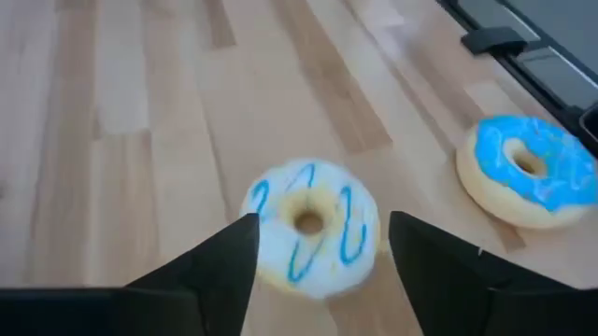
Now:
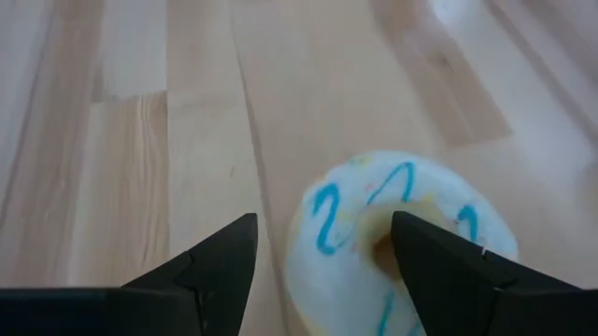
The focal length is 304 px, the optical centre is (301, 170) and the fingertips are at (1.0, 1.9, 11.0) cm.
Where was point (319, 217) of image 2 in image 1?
[256, 201]
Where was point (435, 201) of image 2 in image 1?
[327, 185]
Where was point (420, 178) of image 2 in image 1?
[318, 172]
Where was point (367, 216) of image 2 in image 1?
[286, 198]
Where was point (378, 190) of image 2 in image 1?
[293, 182]
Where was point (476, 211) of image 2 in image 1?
[352, 188]
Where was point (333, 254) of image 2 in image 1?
[265, 223]
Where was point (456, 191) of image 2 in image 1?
[340, 178]
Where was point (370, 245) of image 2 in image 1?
[291, 216]
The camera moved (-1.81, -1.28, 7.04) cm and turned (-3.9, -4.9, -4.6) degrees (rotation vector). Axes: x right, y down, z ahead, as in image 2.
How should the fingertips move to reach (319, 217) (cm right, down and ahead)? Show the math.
Same point in image 1: (256, 201)
Lens distortion: small
Corrected for the turn = (256, 201) rotated by (3.9, 4.9, 4.6) degrees = (281, 177)
Disparity in y = 177 - 217 = -40 px
Pixels from centre = 177 - 170 = 7 px
Depth = (focal length × move down - pixels from centre × move ahead) / disparity = (304 × (-1.28) - 7 × 7.04) / (-40) = (-389.12 - 49.28) / (-40) = -438.4 / (-40) = 11.0 cm
Right of the camera = (x - centre x) × depth / focal length = (319 - 301) × 11.0 / 304 = 0.7 cm
Down from the camera = (y - centre y) × depth / focal length = (217 - 170) × 11.0 / 304 = 1.7 cm
Offset = (right, down, depth) - fingertips = (0.7, 1.7, 11.0) - (1.0, 1.9, 11.0) = (-0.3, -0.2, 0.0) cm
Between the fingers? yes
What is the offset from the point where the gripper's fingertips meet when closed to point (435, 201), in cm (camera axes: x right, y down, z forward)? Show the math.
Same point in image 1: (327, 185)
Lens distortion: small
Corrected for the turn = (327, 185) rotated by (3.9, 4.9, 4.6) degrees = (353, 167)
Disparity in x = 353 - 435 = -82 px
Pixels from centre = 353 - 301 = 52 px
Depth = (focal length × move right - pixels from centre × move ahead) / disparity = (304 × (-1.81) - 52 × 7.04) / (-82) = (-550.24 - 366.08) / (-82) = -916.32 / (-82) = 11.2 cm
Right of the camera = (x - centre x) × depth / focal length = (435 - 301) × 11.2 / 304 = 4.9 cm
Down from the camera = (y - centre y) × depth / focal length = (201 - 170) × 11.2 / 304 = 1.1 cm
Offset = (right, down, depth) - fingertips = (4.9, 1.1, 11.2) - (1.0, 1.9, 11.0) = (3.9, -0.8, 0.2) cm
Between the fingers? maybe
